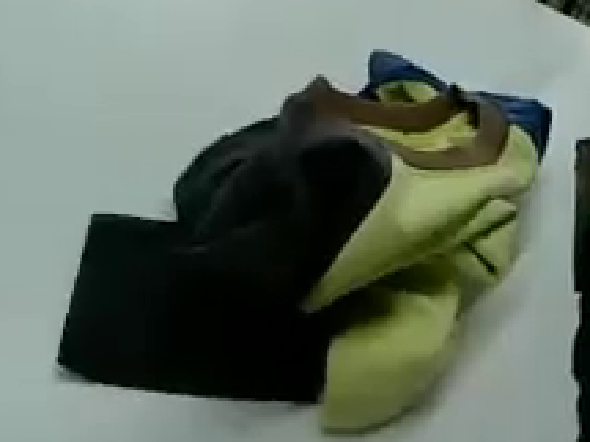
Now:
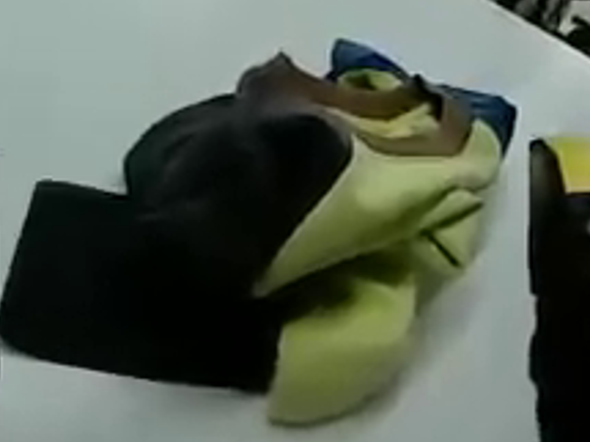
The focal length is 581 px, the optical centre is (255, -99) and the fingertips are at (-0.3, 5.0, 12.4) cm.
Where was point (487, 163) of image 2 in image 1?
[524, 169]
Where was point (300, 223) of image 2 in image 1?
[346, 241]
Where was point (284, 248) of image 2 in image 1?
[331, 266]
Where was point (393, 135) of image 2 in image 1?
[432, 149]
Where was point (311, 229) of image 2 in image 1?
[356, 246]
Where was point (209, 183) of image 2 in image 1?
[256, 207]
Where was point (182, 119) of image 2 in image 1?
[227, 145]
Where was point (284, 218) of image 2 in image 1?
[330, 237]
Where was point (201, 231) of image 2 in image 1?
[250, 254]
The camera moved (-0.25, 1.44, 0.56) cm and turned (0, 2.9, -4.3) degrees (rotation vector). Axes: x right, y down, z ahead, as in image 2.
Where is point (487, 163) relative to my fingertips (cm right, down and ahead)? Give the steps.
Match in image 1: (524, 169)
Lens distortion: too large to triangulate
Depth ≈ 25.8 cm
Right of the camera ≈ 11.8 cm
Down from the camera ≈ 13.4 cm
Offset = (right, down, depth) - fingertips = (11.8, 13.4, 25.8) - (-0.3, 5.0, 12.4) = (12.1, 8.4, 13.4) cm
Between the fingers? no
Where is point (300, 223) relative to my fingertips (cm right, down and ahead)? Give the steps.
Match in image 1: (346, 241)
Lens distortion: too large to triangulate
Depth ≈ 16.8 cm
Right of the camera ≈ 1.5 cm
Down from the camera ≈ 10.5 cm
Offset = (right, down, depth) - fingertips = (1.5, 10.5, 16.8) - (-0.3, 5.0, 12.4) = (1.8, 5.5, 4.4) cm
Between the fingers? no
